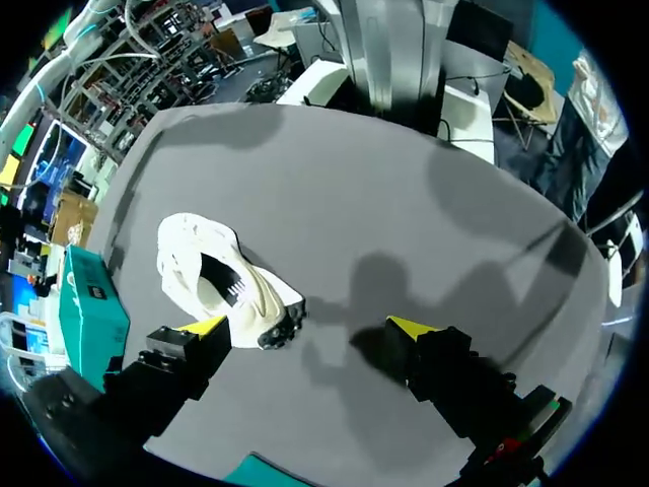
The spot at (387, 132) vs the spot at (138, 182): is the first one nearer the camera?
A: Yes
B: No
=> A
The spot at (249, 318) vs the spot at (490, 150): is the first one nearer the camera?
A: No
B: Yes
=> B
The spot at (249, 219) vs the spot at (414, 112): is the first one nearer the camera?
A: No
B: Yes
=> B
Please report the distance between the lens and the spot at (171, 93).
A: 59.4 inches
B: 35.3 inches
C: 100.2 inches
=> A
